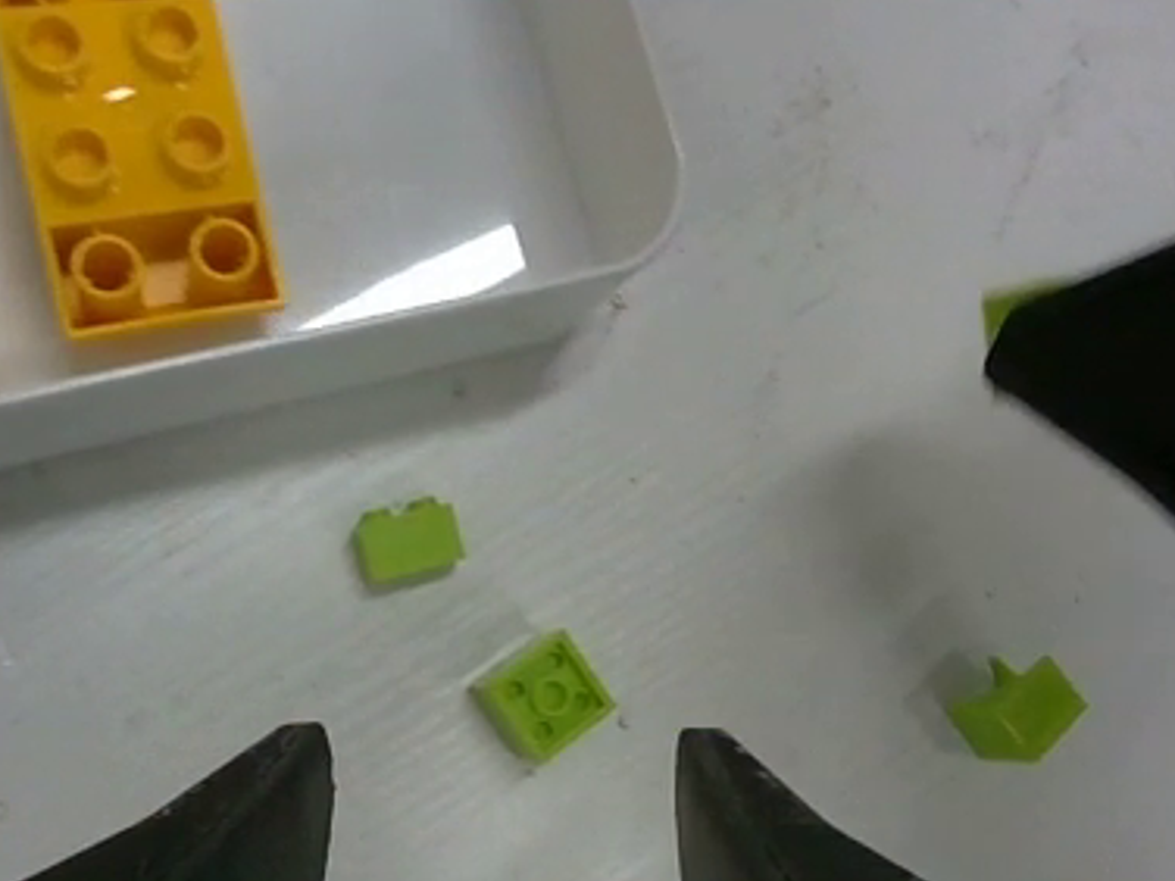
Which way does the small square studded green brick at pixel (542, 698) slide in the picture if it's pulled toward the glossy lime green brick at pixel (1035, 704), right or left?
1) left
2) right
2
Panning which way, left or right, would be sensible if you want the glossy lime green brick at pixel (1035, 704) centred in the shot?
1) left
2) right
2
